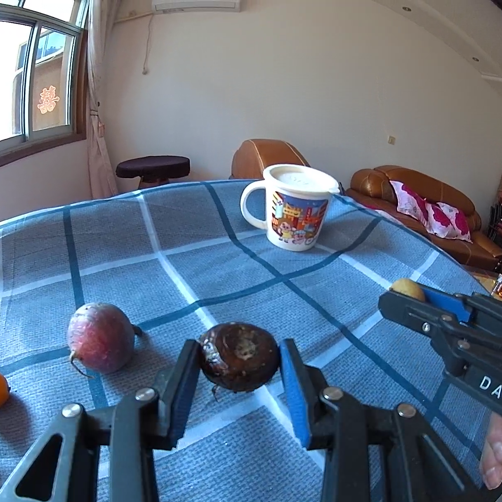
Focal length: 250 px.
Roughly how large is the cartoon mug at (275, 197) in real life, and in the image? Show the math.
Real span ≈ 10.8 cm
Opposite edges: (248, 184), (323, 220)
Span in pixels = √((323 - 248)² + (220 - 184)²) = 83 px
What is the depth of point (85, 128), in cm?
157.7
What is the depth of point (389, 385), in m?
0.17
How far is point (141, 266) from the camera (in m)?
0.28
